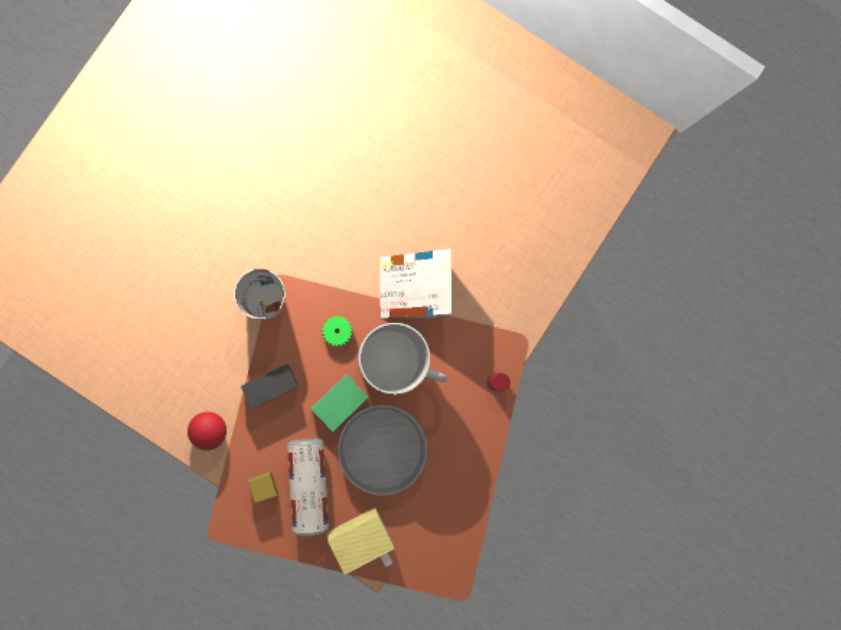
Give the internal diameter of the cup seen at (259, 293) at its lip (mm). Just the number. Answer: 69
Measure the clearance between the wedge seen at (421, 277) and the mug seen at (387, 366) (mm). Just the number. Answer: 17
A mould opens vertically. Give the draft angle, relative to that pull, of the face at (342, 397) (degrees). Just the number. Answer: 90
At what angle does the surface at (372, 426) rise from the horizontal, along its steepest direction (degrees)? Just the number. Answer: 0
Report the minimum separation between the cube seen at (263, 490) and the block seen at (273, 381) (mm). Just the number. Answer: 98
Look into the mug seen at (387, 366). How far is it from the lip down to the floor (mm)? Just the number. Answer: 107
